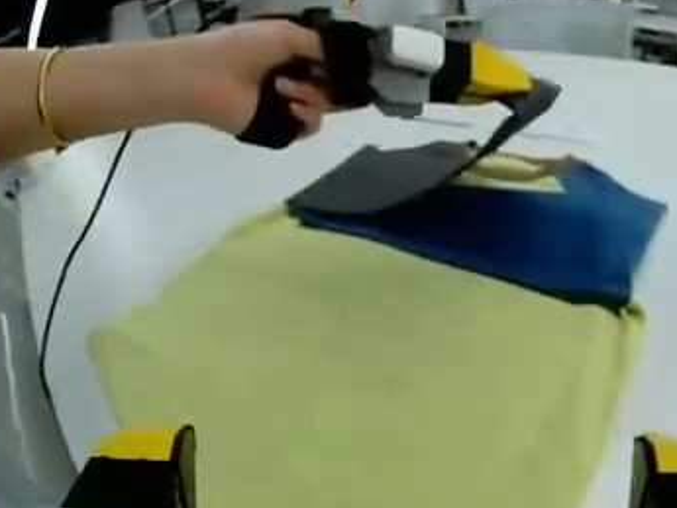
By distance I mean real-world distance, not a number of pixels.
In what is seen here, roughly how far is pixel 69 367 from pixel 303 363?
0.761 feet

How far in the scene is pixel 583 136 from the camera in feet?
1.395

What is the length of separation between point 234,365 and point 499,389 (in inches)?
6.58

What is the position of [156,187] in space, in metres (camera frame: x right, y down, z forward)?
(-0.299, -0.104, 0.625)

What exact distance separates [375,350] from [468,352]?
0.055 metres

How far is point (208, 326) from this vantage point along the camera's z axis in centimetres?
30.4

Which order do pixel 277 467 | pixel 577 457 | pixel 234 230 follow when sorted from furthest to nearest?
1. pixel 234 230
2. pixel 277 467
3. pixel 577 457

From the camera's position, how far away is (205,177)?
59.5 centimetres

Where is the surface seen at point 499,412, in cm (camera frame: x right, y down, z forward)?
(7.9, 8.2, 18.9)

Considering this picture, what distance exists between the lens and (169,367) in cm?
27.9

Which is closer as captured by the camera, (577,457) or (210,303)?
(577,457)

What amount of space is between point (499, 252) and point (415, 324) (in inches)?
3.53

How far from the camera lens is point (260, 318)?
297mm

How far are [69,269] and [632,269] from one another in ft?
1.996

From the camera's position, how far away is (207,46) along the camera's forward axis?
0.195m

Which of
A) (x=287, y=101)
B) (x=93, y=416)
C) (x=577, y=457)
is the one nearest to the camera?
(x=577, y=457)

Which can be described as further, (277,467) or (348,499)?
(277,467)

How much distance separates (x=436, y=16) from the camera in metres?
2.429

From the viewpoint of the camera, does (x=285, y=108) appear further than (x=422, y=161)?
No

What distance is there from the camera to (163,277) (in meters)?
0.390

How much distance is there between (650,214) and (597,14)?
90.4 centimetres

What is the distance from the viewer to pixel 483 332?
23.5 cm

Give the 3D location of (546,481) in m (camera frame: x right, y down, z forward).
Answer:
(0.089, 0.105, 0.151)
